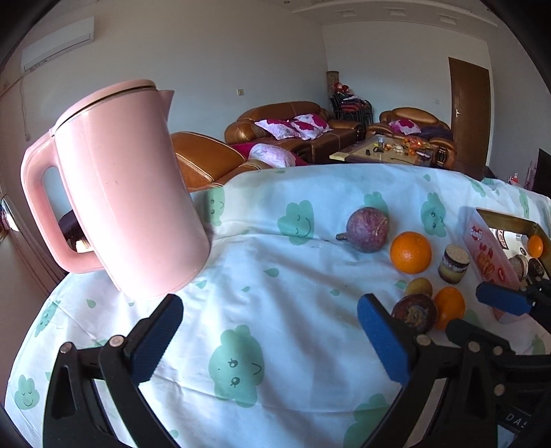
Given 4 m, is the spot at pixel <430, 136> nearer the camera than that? Yes.
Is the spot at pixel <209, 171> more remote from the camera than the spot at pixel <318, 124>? No.
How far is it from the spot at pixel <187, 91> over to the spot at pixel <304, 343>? approx 2.52 m
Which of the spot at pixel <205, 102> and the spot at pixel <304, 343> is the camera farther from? The spot at pixel <205, 102> sits farther back.
